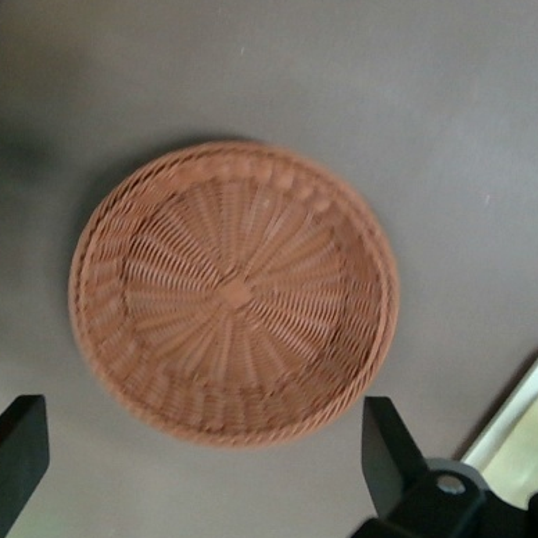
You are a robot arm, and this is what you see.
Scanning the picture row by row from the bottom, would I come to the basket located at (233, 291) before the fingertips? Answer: no
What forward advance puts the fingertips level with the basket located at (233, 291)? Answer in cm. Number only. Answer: 35.0
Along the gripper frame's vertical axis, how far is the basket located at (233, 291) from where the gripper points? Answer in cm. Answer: down: 6.4
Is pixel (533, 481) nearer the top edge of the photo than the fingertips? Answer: no
